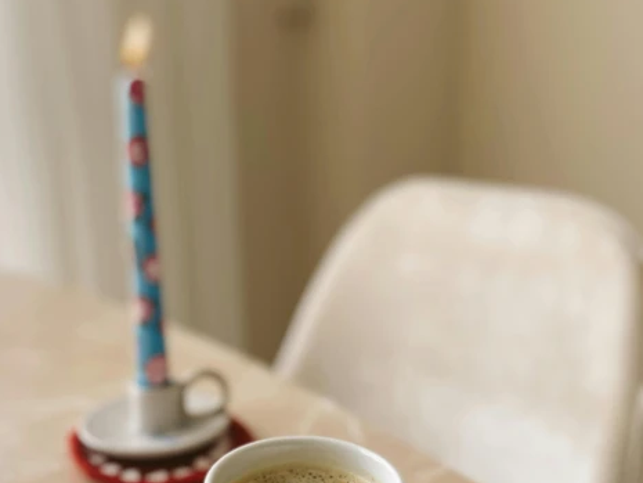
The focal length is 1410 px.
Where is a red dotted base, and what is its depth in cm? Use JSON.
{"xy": [155, 467], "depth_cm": 85.7}
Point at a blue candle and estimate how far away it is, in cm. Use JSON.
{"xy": [144, 223], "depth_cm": 84.9}
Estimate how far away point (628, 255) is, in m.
1.017
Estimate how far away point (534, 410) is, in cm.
105.0
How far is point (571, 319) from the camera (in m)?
1.034
